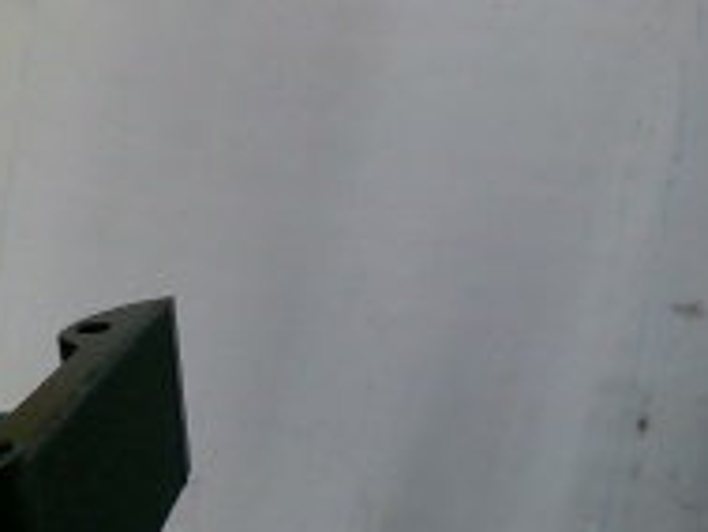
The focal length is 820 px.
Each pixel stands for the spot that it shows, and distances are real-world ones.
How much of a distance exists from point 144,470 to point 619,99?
0.523 ft

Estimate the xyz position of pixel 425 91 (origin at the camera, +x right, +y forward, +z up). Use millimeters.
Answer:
(19, 216, 45)

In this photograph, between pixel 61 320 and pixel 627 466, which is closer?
pixel 627 466

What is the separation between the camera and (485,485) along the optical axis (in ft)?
0.695

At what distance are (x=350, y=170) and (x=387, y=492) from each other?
87 mm

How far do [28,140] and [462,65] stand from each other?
123mm

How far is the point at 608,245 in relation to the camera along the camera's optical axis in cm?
20.7

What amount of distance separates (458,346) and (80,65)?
0.130 metres

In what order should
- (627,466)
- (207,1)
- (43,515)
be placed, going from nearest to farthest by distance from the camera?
(43,515)
(627,466)
(207,1)

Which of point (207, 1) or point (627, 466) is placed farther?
point (207, 1)

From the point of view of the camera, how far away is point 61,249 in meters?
0.235

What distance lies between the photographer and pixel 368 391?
21.8cm

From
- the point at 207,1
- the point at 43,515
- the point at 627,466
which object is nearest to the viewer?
the point at 43,515

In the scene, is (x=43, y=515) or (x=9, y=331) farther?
(x=9, y=331)

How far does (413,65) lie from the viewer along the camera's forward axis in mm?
217

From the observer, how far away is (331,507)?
0.721 feet

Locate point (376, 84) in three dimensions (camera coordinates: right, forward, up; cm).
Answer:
(0.6, 21.9, 4.8)

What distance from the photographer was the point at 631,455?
0.205 m

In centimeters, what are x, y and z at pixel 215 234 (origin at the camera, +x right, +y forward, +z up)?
(-3.7, 22.7, 0.8)

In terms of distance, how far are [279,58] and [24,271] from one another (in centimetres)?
9.4

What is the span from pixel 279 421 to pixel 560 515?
0.262ft

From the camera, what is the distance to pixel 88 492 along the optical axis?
81mm

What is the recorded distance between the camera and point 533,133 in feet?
0.692
